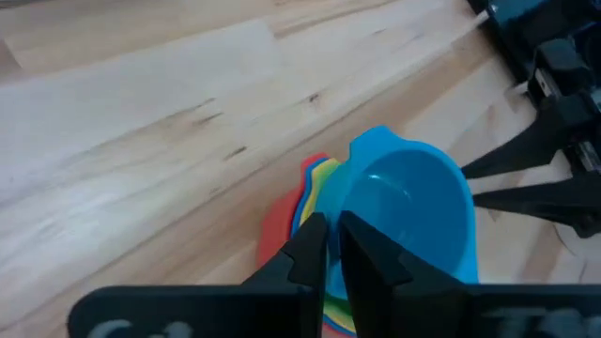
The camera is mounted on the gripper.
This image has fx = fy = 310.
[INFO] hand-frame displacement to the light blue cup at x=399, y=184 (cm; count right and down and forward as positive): [3, 0, 3]
